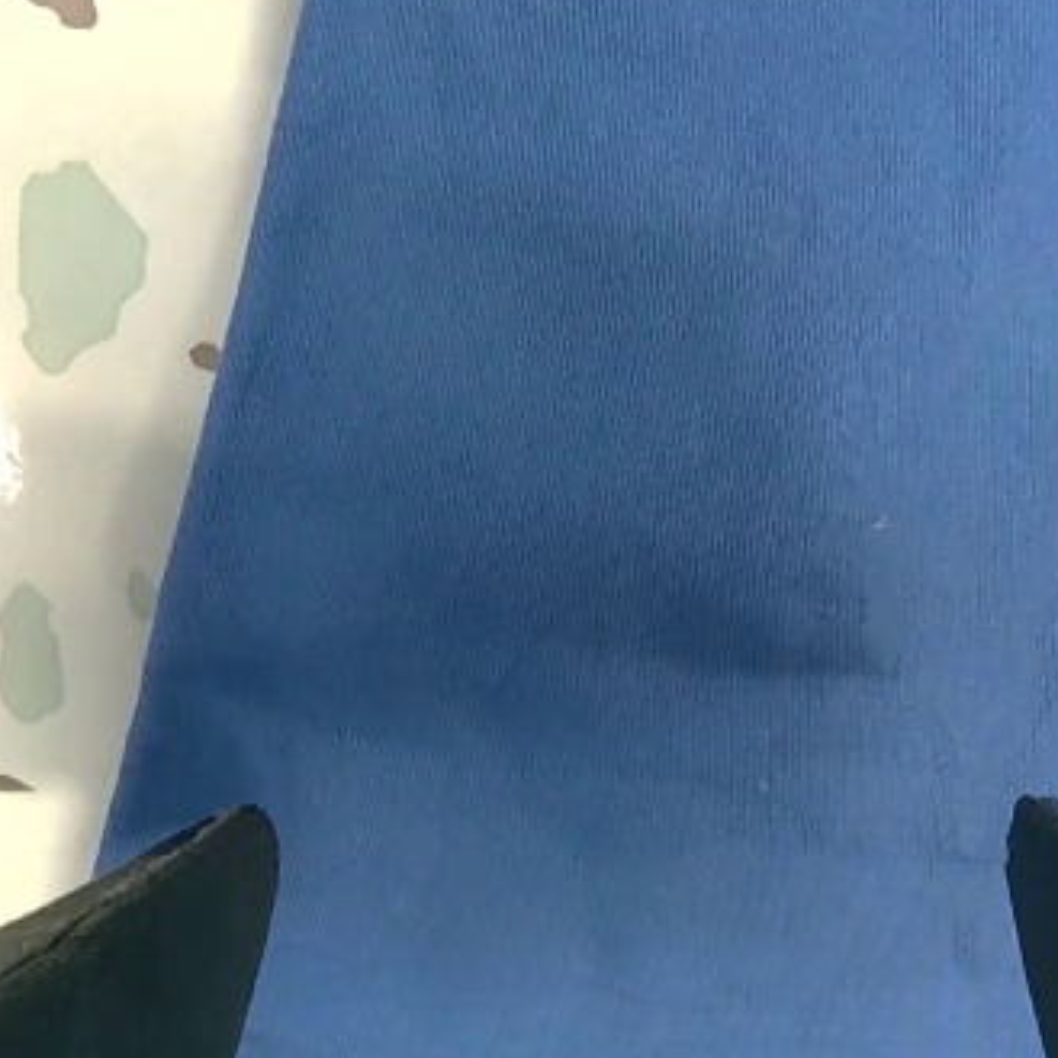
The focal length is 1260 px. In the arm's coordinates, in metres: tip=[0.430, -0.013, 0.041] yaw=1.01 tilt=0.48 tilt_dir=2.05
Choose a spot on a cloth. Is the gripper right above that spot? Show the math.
Cloth: at (902, 326)
Where the gripper would land: (608, 728)
Gap right in the picture ≈ 0.037 m
Gap up in the picture ≈ 0.052 m
Picture right, in the arm's axes = (cos(yaw), sin(yaw)) = (cos(1.01), sin(1.01)) = (0.532, 0.847)
Picture up, in the arm's axes = (-sin(yaw), cos(yaw)) = (-0.847, 0.532)
Move = gap right × picture right + gap up × picture up = 0.037 × (0.532, 0.847) + 0.052 × (-0.847, 0.532) = (-0.024, 0.059) m
Target = tip + move = (0.430, -0.013) + (-0.024, 0.059) = (0.406, 0.046) m
Distance to move = √((-0.024)² + 0.059²) = 0.064 m
Lined up (within 0.02 m)? 0.064 ≥ 0.02, so no
